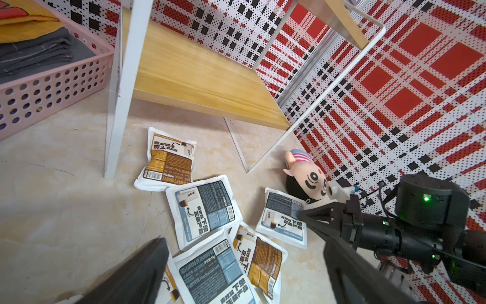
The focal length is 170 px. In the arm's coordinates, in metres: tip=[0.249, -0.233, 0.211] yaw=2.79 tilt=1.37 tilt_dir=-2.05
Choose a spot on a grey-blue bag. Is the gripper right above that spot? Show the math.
Grey-blue bag: pixel (215, 277)
Going straight down, the gripper lands: below the image
Offset right in the image: about 0.067 m
Offset up in the image: about 0.038 m
Image right, in the arm's axes = (cos(yaw), sin(yaw)) = (cos(2.79), sin(2.79)) = (-0.939, 0.344)
Image up, in the arm's axes = (-sin(yaw), cos(yaw)) = (-0.344, -0.939)
Move = offset right * image right + offset up * image up = 0.067 * (-0.939, 0.344) + 0.038 * (-0.344, -0.939) = (-0.076, -0.013) m
Goal = tip + move = (0.249, -0.233) + (-0.076, -0.013) = (0.173, -0.246) m
Distance to move = sqrt((-0.076)^2 + (-0.013)^2) = 0.077 m
Lined up (within 0.02 m)? 0.077 >= 0.02, so no
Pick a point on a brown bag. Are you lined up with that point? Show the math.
Brown bag: pixel (260, 260)
Going straight down, the gripper lands: below the image
Offset right in the image: about 0.142 m
Offset up in the image: about 0.068 m
Image right, in the arm's axes = (cos(yaw), sin(yaw)) = (cos(2.79), sin(2.79)) = (-0.939, 0.344)
Image up, in the arm's axes = (-sin(yaw), cos(yaw)) = (-0.344, -0.939)
Move = offset right * image right + offset up * image up = 0.142 * (-0.939, 0.344) + 0.068 * (-0.344, -0.939) = (-0.157, -0.015) m
Goal = tip + move = (0.249, -0.233) + (-0.157, -0.015) = (0.092, -0.248) m
Distance to move = sqrt((-0.157)^2 + (-0.015)^2) = 0.158 m
Lined up (within 0.02 m)? 0.158 >= 0.02, so no
